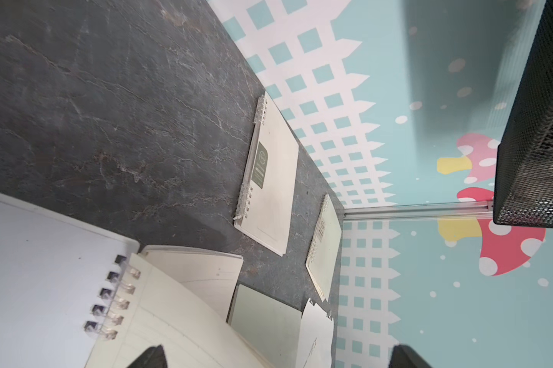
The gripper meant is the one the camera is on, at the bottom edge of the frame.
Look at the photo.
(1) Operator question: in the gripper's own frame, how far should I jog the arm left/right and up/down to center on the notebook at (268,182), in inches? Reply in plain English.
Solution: Shift 0.3 inches to the left and 1.9 inches down.
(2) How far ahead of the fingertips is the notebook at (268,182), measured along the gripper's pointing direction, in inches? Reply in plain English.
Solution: Around 12.9 inches to go.
